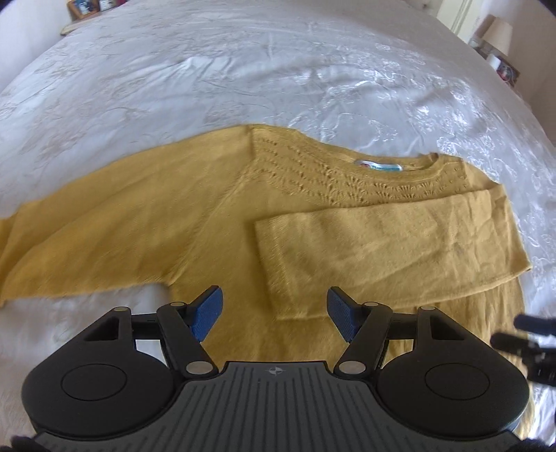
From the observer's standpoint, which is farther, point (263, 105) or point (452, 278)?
point (263, 105)

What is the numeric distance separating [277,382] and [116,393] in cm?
4.1

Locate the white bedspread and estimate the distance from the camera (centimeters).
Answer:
[243,70], 34.7 centimeters

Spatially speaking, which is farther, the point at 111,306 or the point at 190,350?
the point at 111,306

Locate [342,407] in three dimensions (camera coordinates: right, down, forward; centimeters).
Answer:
(1.5, 3.9, 4.7)

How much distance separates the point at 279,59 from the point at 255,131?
225 mm

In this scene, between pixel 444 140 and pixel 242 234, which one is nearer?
pixel 242 234

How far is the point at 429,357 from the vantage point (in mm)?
59

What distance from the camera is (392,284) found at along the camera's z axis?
20.9 cm

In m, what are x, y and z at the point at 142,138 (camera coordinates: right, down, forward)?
(-0.149, -0.107, 0.253)

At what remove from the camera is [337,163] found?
26.2cm

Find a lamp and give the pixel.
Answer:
[497,35]

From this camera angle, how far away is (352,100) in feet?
1.100

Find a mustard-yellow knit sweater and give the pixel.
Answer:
[208, 216]

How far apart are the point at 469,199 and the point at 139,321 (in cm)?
36.3

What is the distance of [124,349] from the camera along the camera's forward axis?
0.204ft

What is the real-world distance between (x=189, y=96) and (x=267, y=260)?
248mm

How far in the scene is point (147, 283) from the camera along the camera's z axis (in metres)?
0.185

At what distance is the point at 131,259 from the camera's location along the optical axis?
190 mm

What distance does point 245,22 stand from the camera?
47.9 centimetres
